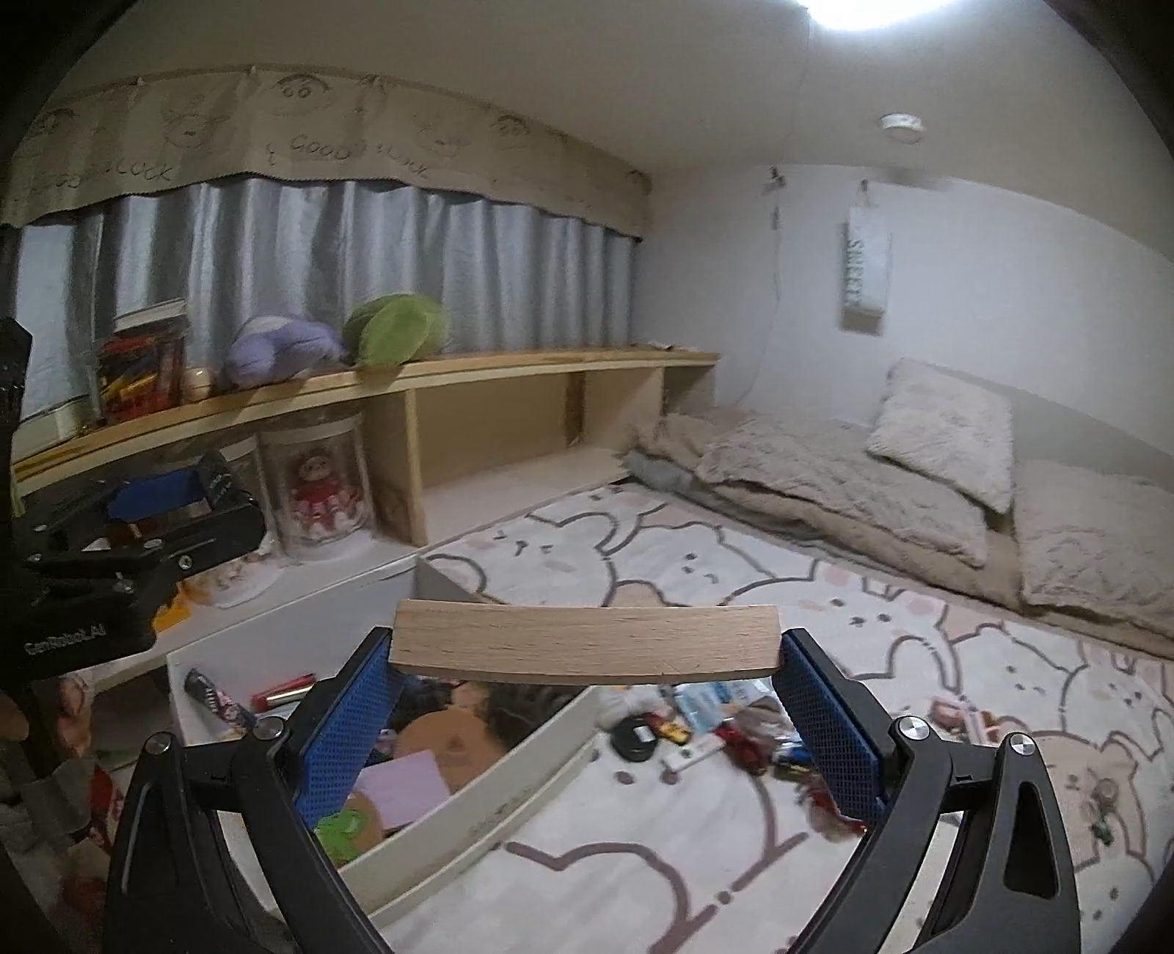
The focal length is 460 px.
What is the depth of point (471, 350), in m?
1.021
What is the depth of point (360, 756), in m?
0.079
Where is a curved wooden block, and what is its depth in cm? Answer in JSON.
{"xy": [454, 641], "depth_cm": 10.2}
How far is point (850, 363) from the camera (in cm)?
108.4
